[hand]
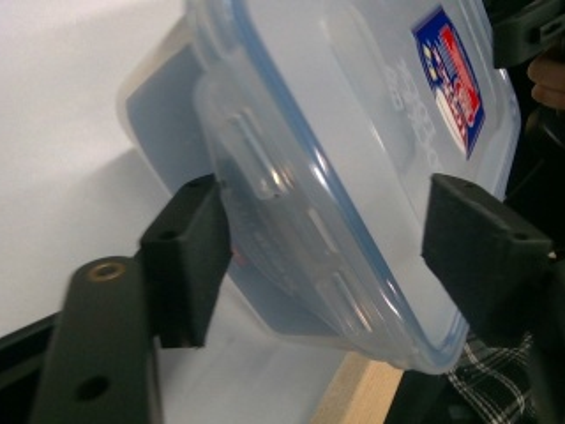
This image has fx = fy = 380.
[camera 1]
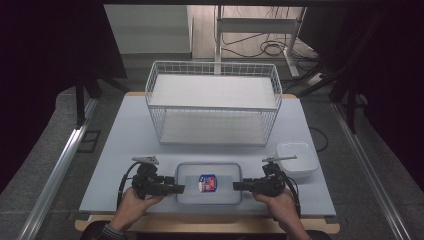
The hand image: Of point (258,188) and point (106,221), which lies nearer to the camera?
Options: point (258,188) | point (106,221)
point (258,188)
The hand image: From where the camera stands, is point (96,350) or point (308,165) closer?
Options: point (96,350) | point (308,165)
point (96,350)
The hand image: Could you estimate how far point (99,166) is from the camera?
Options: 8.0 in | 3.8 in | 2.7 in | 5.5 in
5.5 in
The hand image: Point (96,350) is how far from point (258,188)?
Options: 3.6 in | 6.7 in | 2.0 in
2.0 in
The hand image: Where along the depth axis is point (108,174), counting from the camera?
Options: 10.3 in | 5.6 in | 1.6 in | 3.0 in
5.6 in
